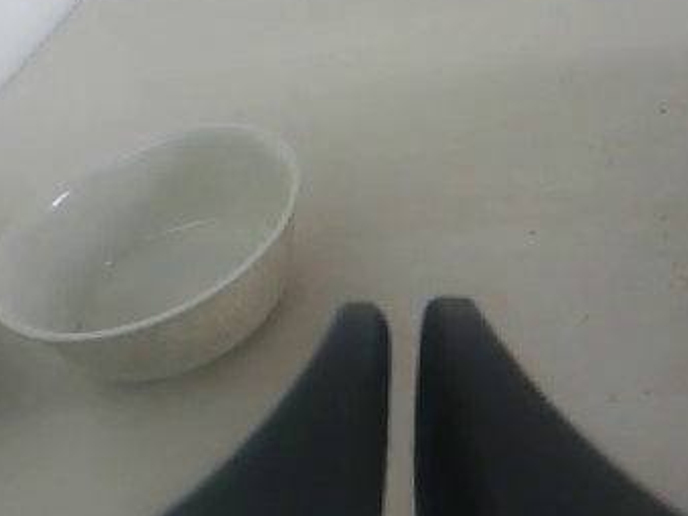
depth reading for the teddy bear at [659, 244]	Not in frame.
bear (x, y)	Not found.
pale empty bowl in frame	Yes.
